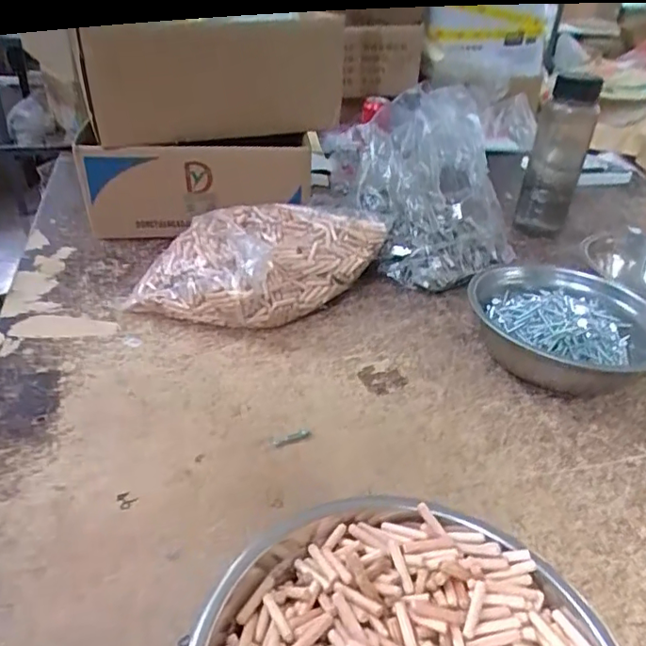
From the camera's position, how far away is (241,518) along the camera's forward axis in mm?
398

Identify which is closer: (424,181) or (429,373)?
(429,373)

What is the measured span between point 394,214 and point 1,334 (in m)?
0.483

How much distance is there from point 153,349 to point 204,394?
89 millimetres

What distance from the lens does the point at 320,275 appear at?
0.635 m

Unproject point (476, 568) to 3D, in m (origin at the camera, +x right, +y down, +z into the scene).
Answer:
(0.089, 0.141, 0.313)

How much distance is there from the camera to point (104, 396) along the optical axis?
1.641 feet

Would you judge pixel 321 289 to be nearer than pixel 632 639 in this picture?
No

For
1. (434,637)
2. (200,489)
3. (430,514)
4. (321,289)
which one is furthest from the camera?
(321,289)

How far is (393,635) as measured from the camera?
281 mm

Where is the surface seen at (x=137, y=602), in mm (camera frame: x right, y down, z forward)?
(-116, 175, 341)

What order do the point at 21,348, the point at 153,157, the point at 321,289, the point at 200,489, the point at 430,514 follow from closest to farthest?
the point at 430,514 < the point at 200,489 < the point at 21,348 < the point at 321,289 < the point at 153,157

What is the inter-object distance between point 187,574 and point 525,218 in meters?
0.778

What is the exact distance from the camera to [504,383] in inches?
22.01

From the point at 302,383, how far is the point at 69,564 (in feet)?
0.816

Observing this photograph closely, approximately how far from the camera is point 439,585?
0.306m

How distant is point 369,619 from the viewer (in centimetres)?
28.7

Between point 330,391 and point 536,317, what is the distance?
22.4cm

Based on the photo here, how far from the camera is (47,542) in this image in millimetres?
371

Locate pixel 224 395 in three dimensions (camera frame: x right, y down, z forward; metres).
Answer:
(-0.092, 0.067, 0.509)

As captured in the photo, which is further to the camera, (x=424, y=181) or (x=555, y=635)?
(x=424, y=181)

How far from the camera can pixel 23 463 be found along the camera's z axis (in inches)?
16.74

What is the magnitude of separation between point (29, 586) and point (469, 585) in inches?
10.67
